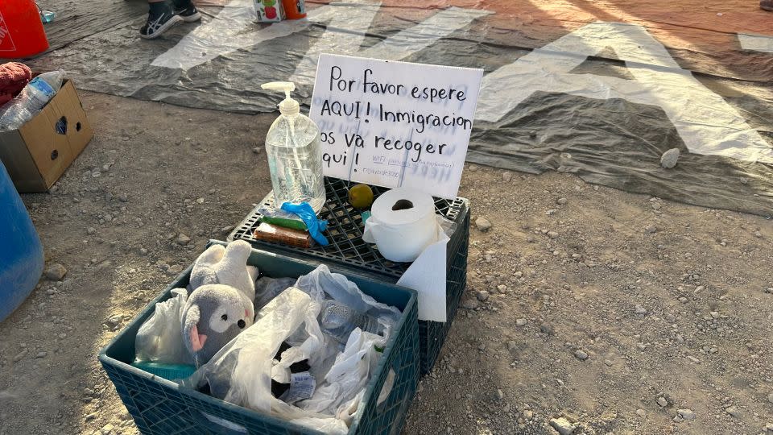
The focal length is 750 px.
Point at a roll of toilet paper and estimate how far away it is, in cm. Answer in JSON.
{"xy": [402, 224], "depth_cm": 120.2}
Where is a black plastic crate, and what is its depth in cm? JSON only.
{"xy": [370, 257], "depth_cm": 128.2}
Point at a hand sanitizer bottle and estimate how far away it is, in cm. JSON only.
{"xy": [295, 154], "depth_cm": 139.1}
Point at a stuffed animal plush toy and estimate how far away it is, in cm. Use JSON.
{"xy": [214, 320], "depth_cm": 111.3}
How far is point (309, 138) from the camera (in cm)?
138.3
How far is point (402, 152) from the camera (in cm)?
138.8
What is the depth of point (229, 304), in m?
1.127
